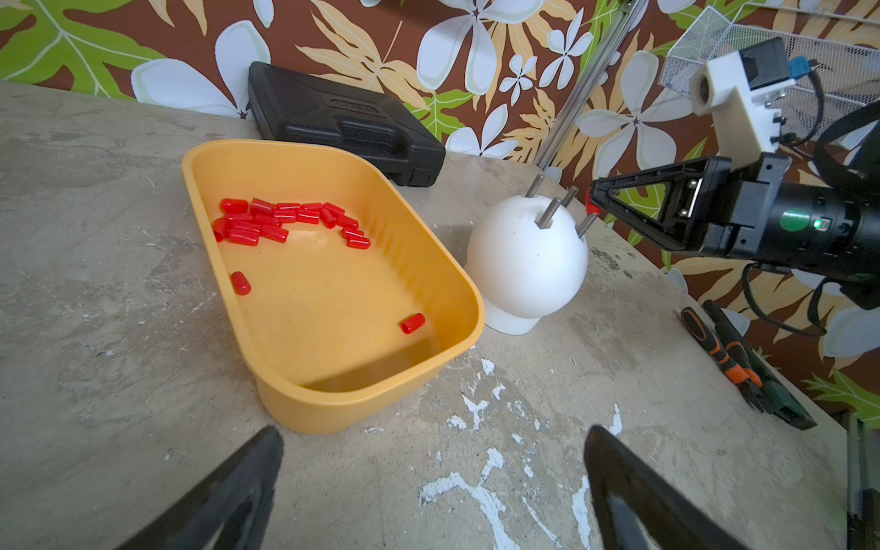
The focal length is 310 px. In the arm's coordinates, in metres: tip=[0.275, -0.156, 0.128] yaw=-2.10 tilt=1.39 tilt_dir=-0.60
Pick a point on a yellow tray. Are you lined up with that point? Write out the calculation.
Yellow tray: pixel (334, 361)
Spot straight below the gripper: (358, 548)
Gap right in the picture ≈ -0.038 m
Gap up in the picture ≈ 0.097 m
Picture right, in the arm's axes = (cos(yaw), sin(yaw)) = (cos(-2.10), sin(-2.10)) = (-0.505, -0.863)
Picture up, in the arm's axes = (-sin(yaw), cos(yaw)) = (0.863, -0.505)
Move = gap right · picture right + gap up · picture up = -0.038 · (-0.505, -0.863) + 0.097 · (0.863, -0.505) = (0.103, -0.016) m
Goal = tip + move = (0.275, -0.156) + (0.103, -0.016) = (0.378, -0.172) m
Distance to move = √(0.103² + (-0.016)²) = 0.104 m
Lined up (within 0.02 m)? 0.104 ≥ 0.02, so no
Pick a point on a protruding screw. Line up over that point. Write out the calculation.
Protruding screw: pixel (554, 205)
Spot straight below the gripper: (358, 548)
Gap right in the picture ≈ 0.106 m
Gap up in the picture ≈ 0.200 m
Picture right, in the arm's axes = (cos(yaw), sin(yaw)) = (cos(-2.10), sin(-2.10)) = (-0.505, -0.863)
Picture up, in the arm's axes = (-sin(yaw), cos(yaw)) = (0.863, -0.505)
Move = gap right · picture right + gap up · picture up = 0.106 · (-0.505, -0.863) + 0.200 · (0.863, -0.505) = (0.119, -0.192) m
Goal = tip + move = (0.275, -0.156) + (0.119, -0.192) = (0.394, -0.348) m
Distance to move = √(0.119² + (-0.192)²) = 0.226 m
Lined up to begin with (within 0.02 m)? 0.226 ≥ 0.02, so no
